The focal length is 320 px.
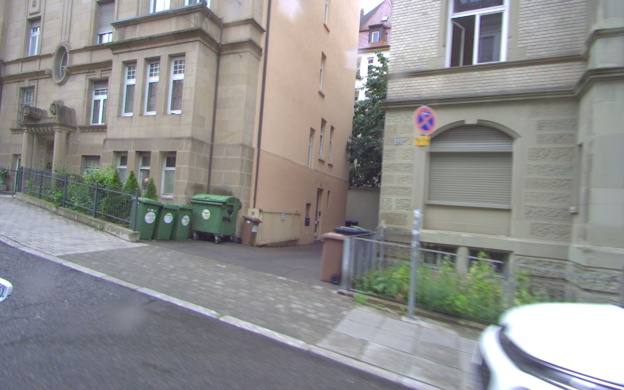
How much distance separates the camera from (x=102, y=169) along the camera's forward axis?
11.7 m

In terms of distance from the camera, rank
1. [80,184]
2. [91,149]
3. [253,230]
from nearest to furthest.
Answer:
[253,230] < [80,184] < [91,149]

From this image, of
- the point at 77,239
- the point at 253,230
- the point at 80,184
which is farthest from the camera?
the point at 80,184

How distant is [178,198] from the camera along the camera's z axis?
10.3 metres

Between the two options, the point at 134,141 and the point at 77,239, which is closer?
the point at 77,239

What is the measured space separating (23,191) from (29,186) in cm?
31

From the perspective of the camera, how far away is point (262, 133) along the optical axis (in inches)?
465

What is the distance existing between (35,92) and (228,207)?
12.9 metres

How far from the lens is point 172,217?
357 inches

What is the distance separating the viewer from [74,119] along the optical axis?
45.8 ft

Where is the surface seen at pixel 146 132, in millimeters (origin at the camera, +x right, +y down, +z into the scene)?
(-5733, -2362, 10996)

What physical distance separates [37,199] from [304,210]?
404 inches

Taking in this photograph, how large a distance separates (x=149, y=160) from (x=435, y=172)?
29.7ft

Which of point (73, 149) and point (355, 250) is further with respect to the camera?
point (73, 149)

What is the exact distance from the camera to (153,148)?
1080 centimetres

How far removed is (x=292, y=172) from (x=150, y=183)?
609 centimetres

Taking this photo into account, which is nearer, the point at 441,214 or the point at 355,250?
the point at 355,250

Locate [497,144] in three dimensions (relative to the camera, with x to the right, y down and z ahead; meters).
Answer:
(4.59, -1.42, 8.00)

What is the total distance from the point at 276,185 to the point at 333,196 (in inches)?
268

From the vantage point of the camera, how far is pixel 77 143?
13904 mm

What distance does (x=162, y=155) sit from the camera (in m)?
10.8

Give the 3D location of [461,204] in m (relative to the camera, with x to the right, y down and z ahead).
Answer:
(3.76, 0.01, 8.11)

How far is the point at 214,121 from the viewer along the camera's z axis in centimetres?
1114
